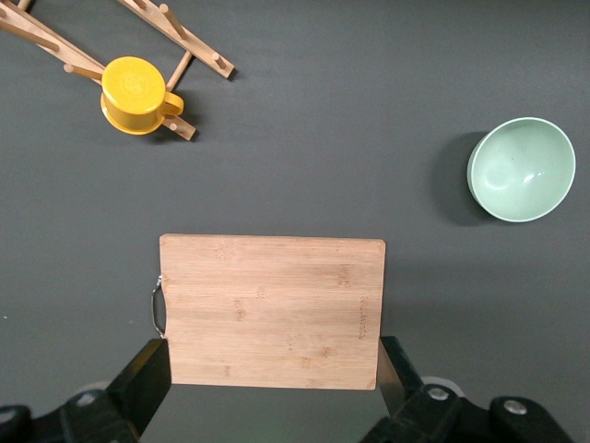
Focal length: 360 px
- Find the offset of the yellow cup from the fingertip point, expressed in the gripper frame.
A. left: 17.3cm, down: 18.1cm, forward: 25.2cm
B. left: 17.3cm, up: 18.1cm, forward: 25.2cm
C. right: 17.3cm, down: 18.1cm, forward: 25.2cm
D. right: 17.3cm, up: 18.1cm, forward: 25.2cm
- B
- Distance from the end of the fingers to the wooden cutting board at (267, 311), please.
A. 78.4cm
B. 54.7cm
C. 38.2cm
- C
